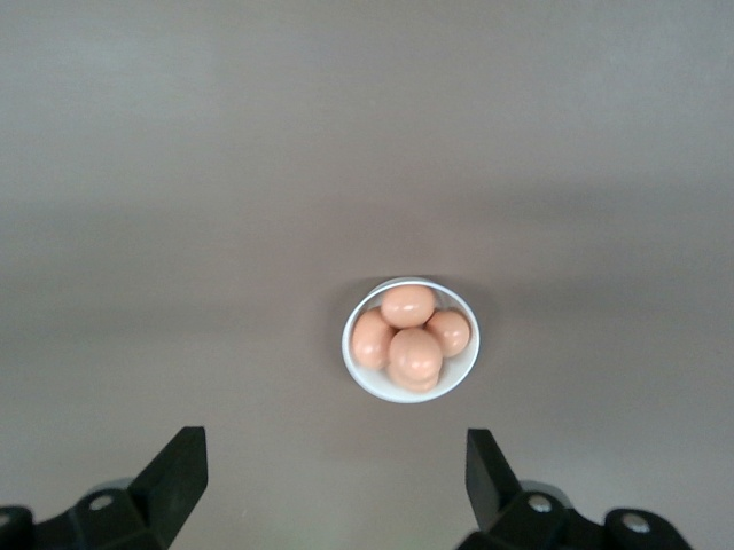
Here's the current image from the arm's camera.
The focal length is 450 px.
Need depth of point (616, 425) from the camera. Roughly is fine. Don't use digits. Forty-eight centimetres.
Estimate, in the real 3D scene, the distance from point (243, 62) to point (400, 114). Roughly is fine. Don't use digits. Thirteen centimetres.
From where this photo was taken, how far away is point (201, 95)? Roughly is fine. Don't use digits. Thirty-six centimetres.
How far away does point (63, 141) sit from the point where this was shot? Roughly is fine. Don't use digits. Thirty-seven centimetres.
At what distance from the camera does point (193, 224) appear? Roughly is fine. Don't use digits. Forty centimetres.
How far away does point (400, 114) sit from the point where this was shot? Roughly is fine. Don't use digits. Thirty-seven centimetres.
Say how far point (63, 141) is from point (616, 425). Roughly is fine. Don't use digits. Sixty centimetres.
